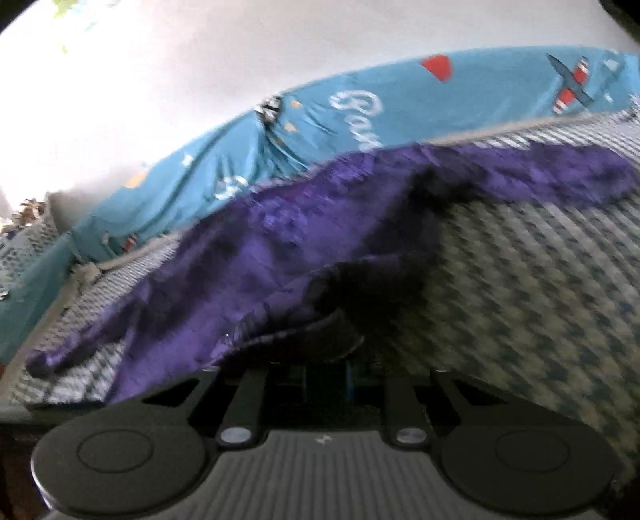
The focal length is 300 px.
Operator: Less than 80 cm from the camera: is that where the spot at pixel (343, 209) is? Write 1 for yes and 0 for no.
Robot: 1
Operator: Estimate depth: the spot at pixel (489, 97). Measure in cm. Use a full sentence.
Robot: From the viewpoint of this photo, the spot at pixel (489, 97) is 40.6 cm away.
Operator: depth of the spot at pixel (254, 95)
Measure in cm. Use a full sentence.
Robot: From where the picture was taken, the spot at pixel (254, 95) is about 53.3 cm away.
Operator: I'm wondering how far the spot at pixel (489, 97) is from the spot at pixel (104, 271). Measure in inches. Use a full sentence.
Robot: As the crow flies, the spot at pixel (104, 271) to the spot at pixel (489, 97) is 37.4 in.
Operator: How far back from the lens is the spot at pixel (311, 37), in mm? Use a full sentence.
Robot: The spot at pixel (311, 37) has a depth from the camera of 460 mm.
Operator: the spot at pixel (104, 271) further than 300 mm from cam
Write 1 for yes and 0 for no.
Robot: 1
